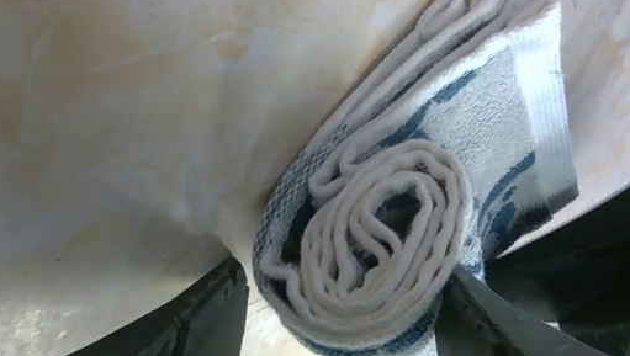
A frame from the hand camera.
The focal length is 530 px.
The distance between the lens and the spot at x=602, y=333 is 17 centimetres.
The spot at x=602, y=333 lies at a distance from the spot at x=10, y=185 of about 17 centimetres.
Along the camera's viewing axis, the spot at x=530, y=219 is 21 centimetres out.
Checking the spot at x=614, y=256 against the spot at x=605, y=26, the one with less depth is the spot at x=614, y=256.
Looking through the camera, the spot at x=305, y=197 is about 14 centimetres away.
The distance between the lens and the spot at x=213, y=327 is 11 centimetres.
